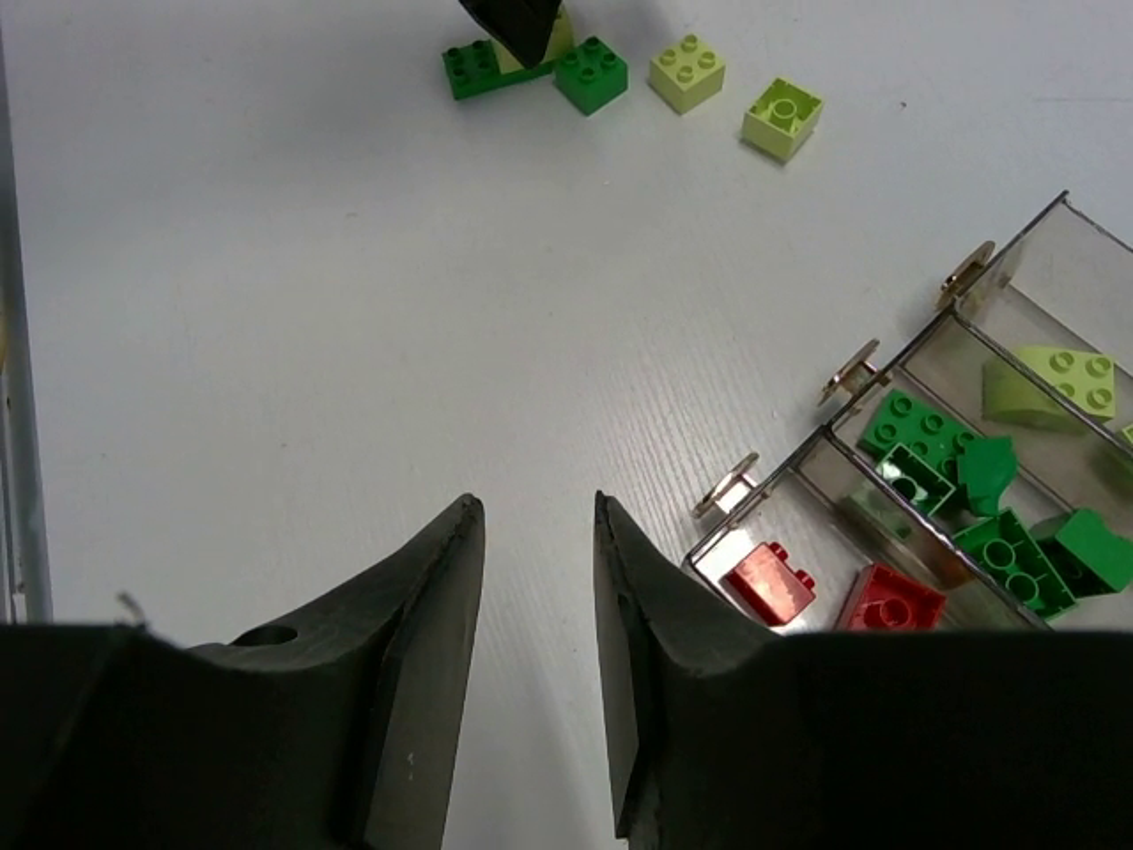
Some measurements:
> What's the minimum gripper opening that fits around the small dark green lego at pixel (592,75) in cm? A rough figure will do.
Best guess: 4 cm.
